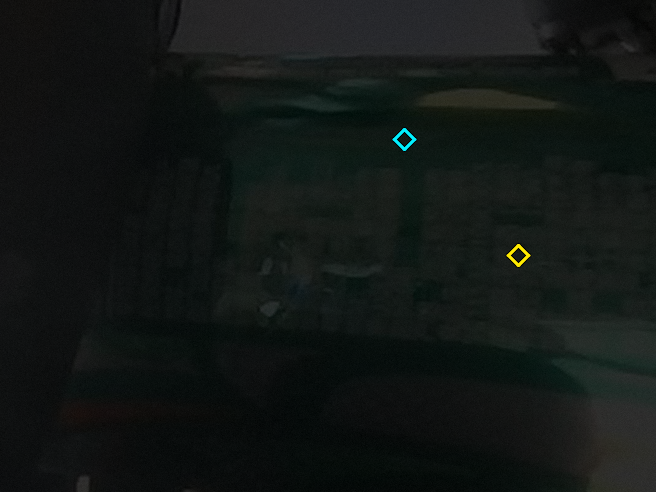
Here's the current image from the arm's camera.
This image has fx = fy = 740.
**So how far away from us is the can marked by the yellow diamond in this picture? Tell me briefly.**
Approximately 7 cm.

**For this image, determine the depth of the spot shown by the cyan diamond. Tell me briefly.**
Roughly 8 cm from the viewpoint.

